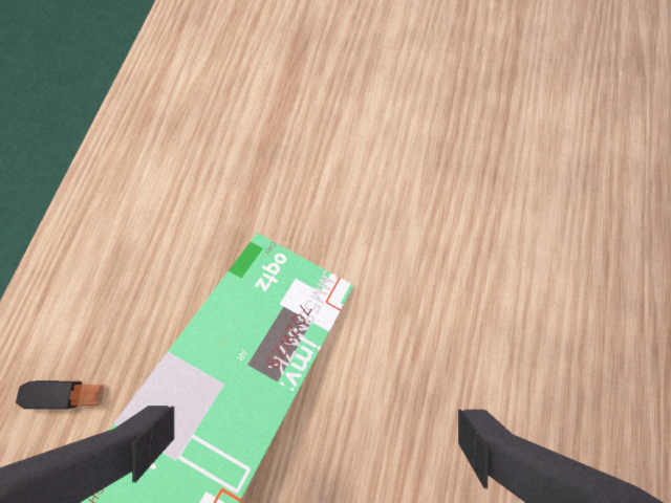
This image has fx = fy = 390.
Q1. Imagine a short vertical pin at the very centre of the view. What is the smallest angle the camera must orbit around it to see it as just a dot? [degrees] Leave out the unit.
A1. 17

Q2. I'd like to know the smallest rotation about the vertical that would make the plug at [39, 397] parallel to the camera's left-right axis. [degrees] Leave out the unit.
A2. 1

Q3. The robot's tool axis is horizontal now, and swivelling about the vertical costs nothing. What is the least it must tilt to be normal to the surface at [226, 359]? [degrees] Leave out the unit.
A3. 76

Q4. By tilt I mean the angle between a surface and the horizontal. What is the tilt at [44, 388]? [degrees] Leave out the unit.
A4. 2

